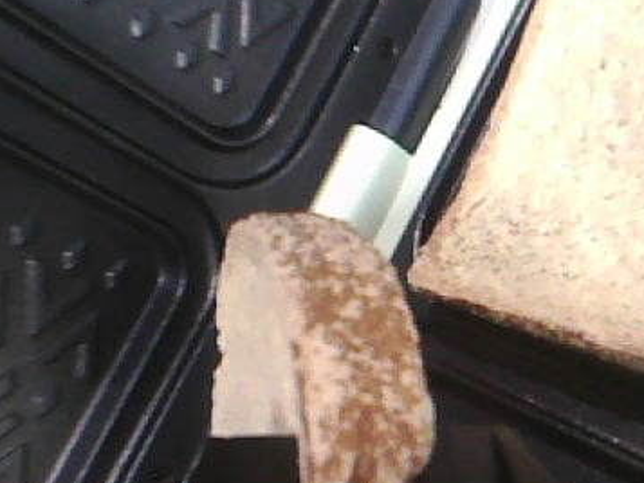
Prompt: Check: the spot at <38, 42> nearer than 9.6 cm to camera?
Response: nope

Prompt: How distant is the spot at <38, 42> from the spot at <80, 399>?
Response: About 8.3 cm apart.

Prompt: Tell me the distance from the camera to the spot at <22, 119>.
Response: 19.4 cm or so.

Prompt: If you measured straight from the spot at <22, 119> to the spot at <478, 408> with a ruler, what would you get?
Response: Looks like 12.0 cm.

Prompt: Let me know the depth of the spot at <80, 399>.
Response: Maybe 21.4 cm.

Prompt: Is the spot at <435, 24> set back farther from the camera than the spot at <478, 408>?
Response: yep

